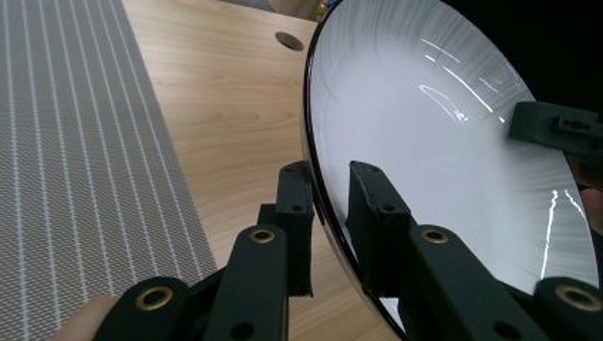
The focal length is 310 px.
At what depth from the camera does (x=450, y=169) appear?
165 mm

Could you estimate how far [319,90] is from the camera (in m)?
0.12

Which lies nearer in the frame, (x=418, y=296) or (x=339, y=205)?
(x=418, y=296)

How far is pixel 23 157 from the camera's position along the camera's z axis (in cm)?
20.4

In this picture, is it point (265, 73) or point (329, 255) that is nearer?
point (329, 255)

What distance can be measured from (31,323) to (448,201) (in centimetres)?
22.2

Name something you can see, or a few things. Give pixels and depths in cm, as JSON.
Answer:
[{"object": "white plate", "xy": [443, 162], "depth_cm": 16.5}]

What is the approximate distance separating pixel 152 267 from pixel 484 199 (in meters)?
0.20

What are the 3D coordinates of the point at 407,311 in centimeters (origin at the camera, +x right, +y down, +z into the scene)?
(2.4, 3.3, 7.1)

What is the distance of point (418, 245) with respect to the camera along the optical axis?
2.60 inches

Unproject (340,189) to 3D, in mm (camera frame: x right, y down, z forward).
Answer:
(14, 7, 114)

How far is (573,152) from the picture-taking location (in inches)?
6.96

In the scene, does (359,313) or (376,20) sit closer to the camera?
(376,20)

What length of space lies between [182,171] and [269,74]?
0.20 metres

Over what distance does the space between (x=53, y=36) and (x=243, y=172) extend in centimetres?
21.4

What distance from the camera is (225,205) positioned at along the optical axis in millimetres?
251

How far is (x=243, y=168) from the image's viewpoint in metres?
0.28

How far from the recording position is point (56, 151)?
0.22 metres
